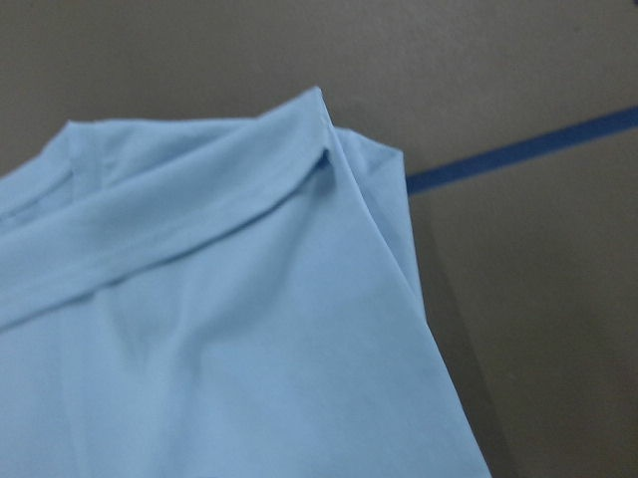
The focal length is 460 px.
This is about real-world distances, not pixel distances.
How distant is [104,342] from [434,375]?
0.562ft

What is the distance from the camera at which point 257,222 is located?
0.774ft

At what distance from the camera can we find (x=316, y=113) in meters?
0.231

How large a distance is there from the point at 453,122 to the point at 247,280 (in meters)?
0.130

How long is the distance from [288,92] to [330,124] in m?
0.036

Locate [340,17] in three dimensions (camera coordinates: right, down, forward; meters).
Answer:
(0.011, -0.119, 0.249)

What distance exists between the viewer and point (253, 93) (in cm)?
25.3

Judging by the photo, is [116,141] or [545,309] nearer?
[545,309]

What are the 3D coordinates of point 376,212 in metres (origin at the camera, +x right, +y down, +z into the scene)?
(0.027, -0.012, 0.226)

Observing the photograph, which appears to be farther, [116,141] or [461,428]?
[116,141]

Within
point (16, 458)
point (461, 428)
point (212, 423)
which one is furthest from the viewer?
point (16, 458)

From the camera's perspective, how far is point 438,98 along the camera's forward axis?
0.233 metres

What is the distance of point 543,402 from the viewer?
0.207m

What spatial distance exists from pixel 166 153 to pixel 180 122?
0.019 metres

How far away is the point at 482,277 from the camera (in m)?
0.218

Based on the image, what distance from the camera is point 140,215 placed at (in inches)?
9.86

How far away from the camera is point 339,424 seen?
216 mm

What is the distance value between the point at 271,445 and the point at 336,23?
0.220 meters

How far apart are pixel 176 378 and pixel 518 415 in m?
0.165

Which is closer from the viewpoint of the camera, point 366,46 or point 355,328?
point 355,328

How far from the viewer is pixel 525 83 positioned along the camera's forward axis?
22.7 centimetres

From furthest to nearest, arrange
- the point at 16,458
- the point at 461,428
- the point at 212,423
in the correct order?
the point at 16,458, the point at 212,423, the point at 461,428

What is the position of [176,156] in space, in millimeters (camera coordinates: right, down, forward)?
(-78, -44, 252)
